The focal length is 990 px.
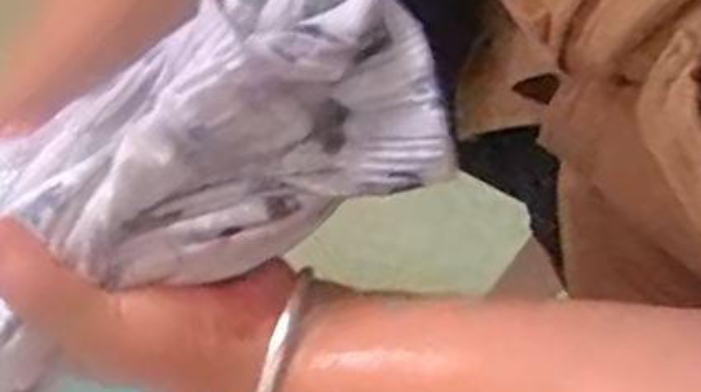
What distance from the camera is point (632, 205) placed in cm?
37.3

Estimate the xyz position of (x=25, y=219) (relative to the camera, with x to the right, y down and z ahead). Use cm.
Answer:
(-10.6, 0.7, 31.3)

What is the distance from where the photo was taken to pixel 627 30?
0.25 metres

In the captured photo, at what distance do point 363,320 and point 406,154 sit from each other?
5.8 centimetres

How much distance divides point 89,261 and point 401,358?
0.351ft

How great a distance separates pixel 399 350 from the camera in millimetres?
326

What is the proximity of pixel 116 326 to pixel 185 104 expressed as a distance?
0.253 ft

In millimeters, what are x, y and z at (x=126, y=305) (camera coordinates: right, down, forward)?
(-74, 36, 320)

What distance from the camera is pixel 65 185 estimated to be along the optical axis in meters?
0.31

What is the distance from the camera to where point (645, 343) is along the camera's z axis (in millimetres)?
303

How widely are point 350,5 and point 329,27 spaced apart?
0.01m

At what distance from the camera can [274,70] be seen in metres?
0.31

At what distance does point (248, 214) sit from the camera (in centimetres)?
32.9

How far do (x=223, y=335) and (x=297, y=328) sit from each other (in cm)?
2.6

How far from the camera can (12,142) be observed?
1.071ft

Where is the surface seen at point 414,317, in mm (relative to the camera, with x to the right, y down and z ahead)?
(21, 40, 334)

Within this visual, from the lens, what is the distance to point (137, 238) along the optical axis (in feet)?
1.06
